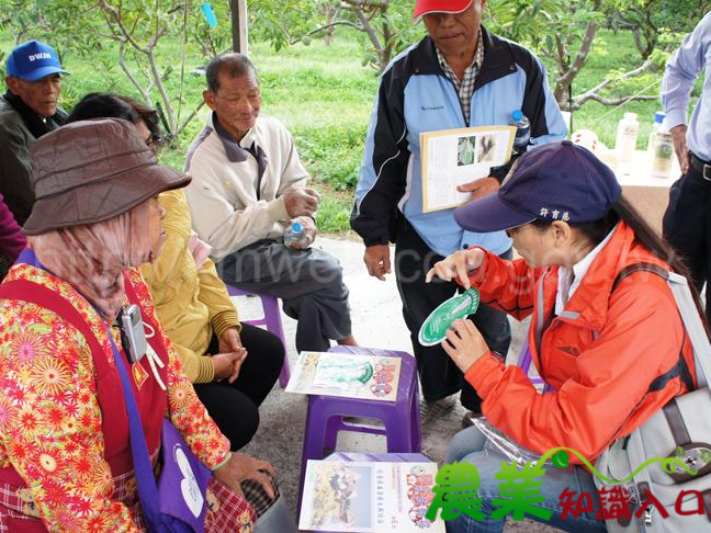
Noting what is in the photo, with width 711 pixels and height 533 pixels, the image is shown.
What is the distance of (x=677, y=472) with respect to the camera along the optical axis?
1418 mm

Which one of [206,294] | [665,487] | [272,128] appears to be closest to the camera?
[665,487]

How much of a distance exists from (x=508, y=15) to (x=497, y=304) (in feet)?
9.47

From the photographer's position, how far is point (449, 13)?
2.24 m

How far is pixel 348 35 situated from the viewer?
10.4m

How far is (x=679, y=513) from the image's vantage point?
1.42m

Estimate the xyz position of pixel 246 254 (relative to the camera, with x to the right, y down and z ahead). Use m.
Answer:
(-0.50, -0.05, 2.85)

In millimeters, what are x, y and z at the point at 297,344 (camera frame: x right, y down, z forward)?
(-281, 383, 3055)

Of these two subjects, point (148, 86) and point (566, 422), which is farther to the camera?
point (148, 86)

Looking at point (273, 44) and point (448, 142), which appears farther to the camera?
point (273, 44)

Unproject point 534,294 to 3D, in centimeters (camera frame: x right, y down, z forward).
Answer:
(54, 8, 187)

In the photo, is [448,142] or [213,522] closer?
[213,522]

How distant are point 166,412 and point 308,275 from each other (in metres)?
1.20

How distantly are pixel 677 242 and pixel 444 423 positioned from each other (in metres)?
1.35

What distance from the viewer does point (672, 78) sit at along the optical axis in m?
3.12

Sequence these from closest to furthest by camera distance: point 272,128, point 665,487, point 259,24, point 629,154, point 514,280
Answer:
point 665,487 → point 514,280 → point 272,128 → point 629,154 → point 259,24

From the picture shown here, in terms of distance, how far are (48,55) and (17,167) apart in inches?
25.1

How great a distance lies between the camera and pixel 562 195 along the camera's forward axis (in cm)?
154

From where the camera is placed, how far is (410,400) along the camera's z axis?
7.59 feet

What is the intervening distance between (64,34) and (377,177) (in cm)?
504

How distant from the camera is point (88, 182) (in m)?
1.33

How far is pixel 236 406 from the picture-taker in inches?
87.0

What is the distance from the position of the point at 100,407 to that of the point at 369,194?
147 cm
